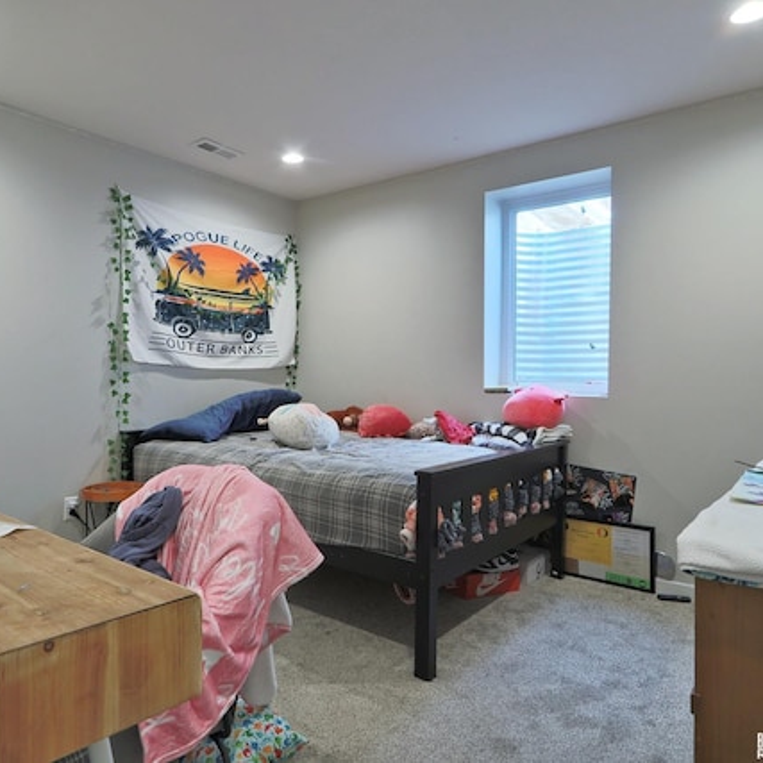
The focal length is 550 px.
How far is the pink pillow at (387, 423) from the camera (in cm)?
339.8
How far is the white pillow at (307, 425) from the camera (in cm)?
294.5
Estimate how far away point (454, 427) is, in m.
3.17
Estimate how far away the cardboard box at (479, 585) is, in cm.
266.2
